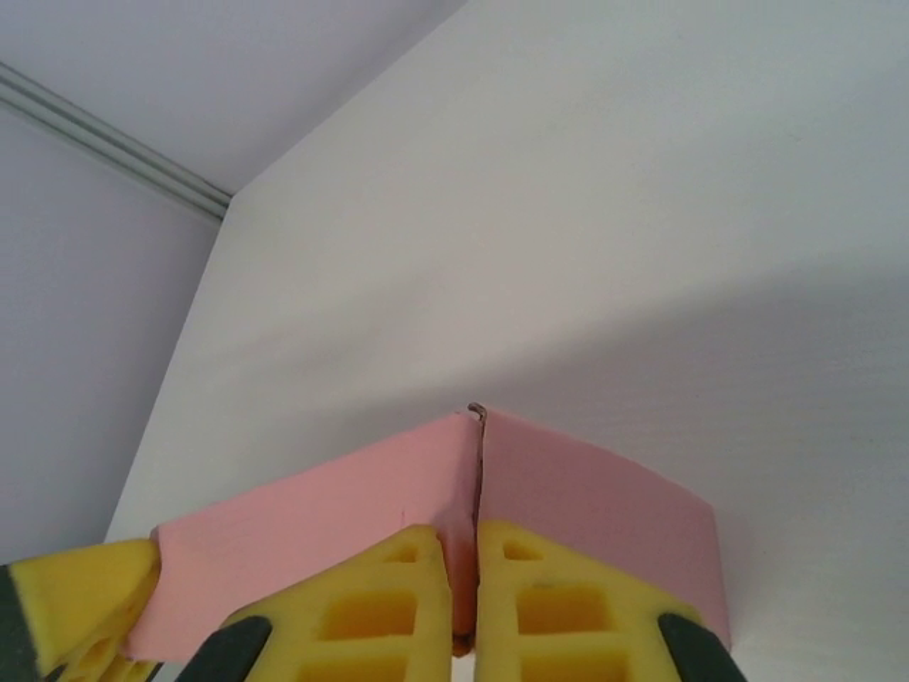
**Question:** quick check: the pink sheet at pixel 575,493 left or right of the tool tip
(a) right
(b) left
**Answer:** a

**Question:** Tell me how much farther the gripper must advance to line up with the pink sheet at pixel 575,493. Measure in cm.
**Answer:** 1.0 centimetres

